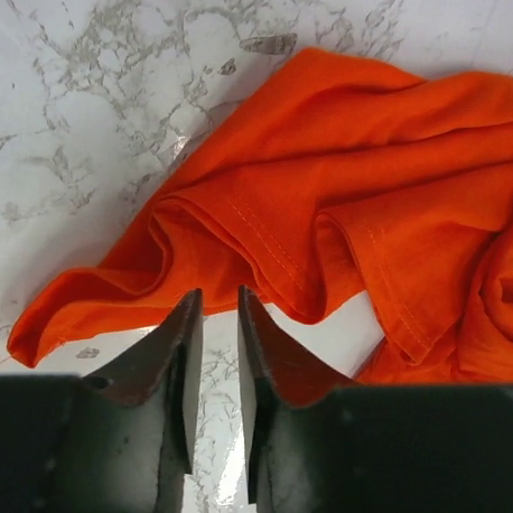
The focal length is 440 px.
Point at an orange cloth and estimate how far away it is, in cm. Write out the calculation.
Pixel: (362, 174)
Opposite edges: (293, 318), (307, 51)
Apparent size = √((307 - 293)² + (318 - 51)²) = 267 px
Actual size ≈ 12.4 cm
Depth = focal length · actual size / apparent size = 440 · 12.4 / 267 = 20.4 cm
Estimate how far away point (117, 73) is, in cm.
17.4
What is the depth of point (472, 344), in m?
0.260
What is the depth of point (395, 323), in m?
0.255
